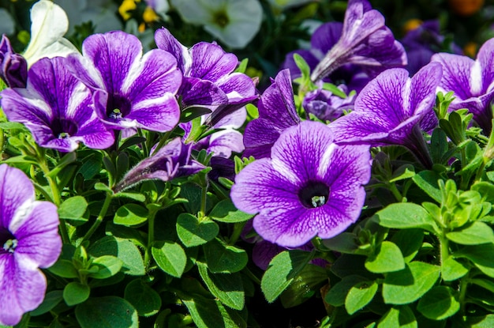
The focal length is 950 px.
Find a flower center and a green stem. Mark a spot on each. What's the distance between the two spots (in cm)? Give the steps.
Flower center: at (314, 194), depth ≈ 42.0 cm
Green stem: at (150, 235), depth ≈ 42.7 cm
Offset in the image plane ≈ 7.5 cm
Depth offset = 42.7 − 42.0 = 0.7 cm
Distance = √(offset in the image plane² + depth offset²) = √(7.5² + 0.7²) = 7.5 cm
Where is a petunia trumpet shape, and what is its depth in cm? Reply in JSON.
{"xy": [304, 186], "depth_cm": 41.8}
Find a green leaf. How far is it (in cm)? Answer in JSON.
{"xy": [406, 217], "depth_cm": 39.9}
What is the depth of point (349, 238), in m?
0.407
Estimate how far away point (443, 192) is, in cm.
40.1
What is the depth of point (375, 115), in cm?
43.0
